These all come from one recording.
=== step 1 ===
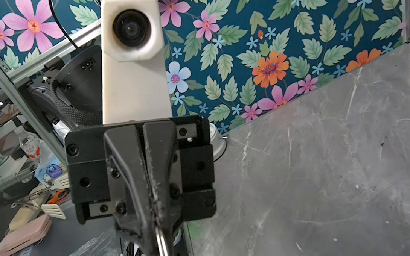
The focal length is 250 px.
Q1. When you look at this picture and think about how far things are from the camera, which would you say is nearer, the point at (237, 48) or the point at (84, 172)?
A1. the point at (84, 172)

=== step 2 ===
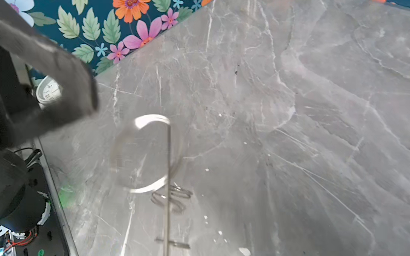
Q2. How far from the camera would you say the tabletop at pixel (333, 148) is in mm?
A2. approx. 394 mm

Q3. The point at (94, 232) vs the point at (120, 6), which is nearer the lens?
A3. the point at (94, 232)

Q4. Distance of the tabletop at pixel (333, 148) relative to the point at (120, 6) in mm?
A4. approx. 548 mm

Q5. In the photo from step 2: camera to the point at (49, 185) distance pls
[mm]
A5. approx. 415 mm

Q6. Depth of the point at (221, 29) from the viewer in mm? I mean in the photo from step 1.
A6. approx. 689 mm

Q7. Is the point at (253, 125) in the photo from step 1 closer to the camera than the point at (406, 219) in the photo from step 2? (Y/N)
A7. N

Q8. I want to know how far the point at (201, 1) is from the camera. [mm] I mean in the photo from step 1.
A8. approx. 646 mm

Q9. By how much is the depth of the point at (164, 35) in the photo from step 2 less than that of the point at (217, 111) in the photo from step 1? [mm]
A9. 150 mm

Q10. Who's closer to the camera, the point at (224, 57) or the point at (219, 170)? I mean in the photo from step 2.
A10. the point at (219, 170)

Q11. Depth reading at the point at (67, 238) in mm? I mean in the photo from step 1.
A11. approx. 618 mm

